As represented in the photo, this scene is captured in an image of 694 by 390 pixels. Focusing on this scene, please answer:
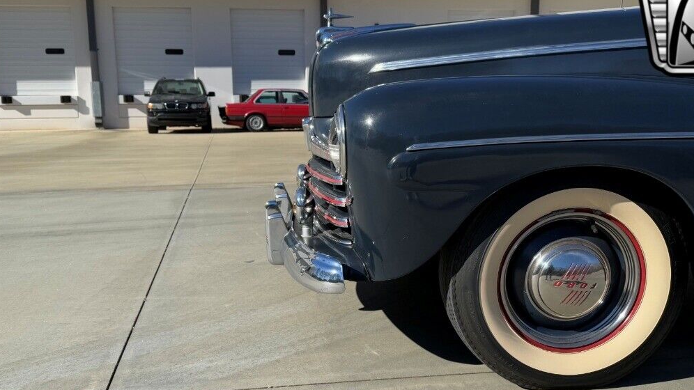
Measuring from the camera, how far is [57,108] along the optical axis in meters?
19.8

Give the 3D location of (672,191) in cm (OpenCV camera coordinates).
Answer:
(120, -1, 237)

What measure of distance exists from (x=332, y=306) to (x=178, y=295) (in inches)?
37.5

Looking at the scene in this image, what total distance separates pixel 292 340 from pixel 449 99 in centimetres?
142

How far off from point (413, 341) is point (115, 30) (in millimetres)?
19547

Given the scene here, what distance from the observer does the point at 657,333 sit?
8.27 feet

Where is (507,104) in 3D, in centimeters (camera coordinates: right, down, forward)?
(59, -33, 235)

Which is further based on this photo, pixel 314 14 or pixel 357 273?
pixel 314 14

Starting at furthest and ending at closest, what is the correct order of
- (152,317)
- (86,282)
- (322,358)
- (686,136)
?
1. (86,282)
2. (152,317)
3. (322,358)
4. (686,136)

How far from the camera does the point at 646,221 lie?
2.41 metres

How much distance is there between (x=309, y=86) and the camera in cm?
378

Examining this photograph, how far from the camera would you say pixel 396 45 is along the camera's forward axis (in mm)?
3244

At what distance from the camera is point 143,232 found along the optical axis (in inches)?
208

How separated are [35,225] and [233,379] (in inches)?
148

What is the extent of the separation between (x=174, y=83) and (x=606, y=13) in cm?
1652

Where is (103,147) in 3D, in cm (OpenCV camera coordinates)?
(-524, -103, 1330)

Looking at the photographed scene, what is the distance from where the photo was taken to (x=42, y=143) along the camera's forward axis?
576 inches

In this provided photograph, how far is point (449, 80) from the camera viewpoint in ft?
8.29

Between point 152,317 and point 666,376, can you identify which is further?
point 152,317

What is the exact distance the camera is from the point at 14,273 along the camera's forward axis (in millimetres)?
4174

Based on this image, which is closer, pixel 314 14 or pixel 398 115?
pixel 398 115

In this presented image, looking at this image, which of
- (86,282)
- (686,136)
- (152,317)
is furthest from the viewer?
(86,282)

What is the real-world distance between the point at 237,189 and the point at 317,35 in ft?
12.3
